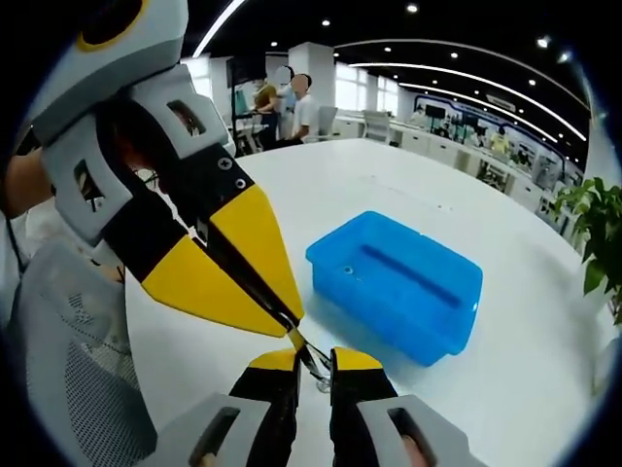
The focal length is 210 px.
The z-distance from the camera to the blue container at (398, 277) is 0.24 m.
The spot at pixel (347, 320) appears at a camera distance of 0.20 m.
The offset in depth of the spot at pixel (437, 355) relative to the spot at pixel (299, 353) is 0.04 m.
Relative to the camera, the spot at pixel (153, 348) sits at a depth of 0.15 m.
Of the two, the spot at pixel (196, 225) and the spot at pixel (414, 303), the one nearest the camera is the spot at pixel (196, 225).
The estimated depth of the spot at pixel (197, 133) from the camera is 0.06 m.
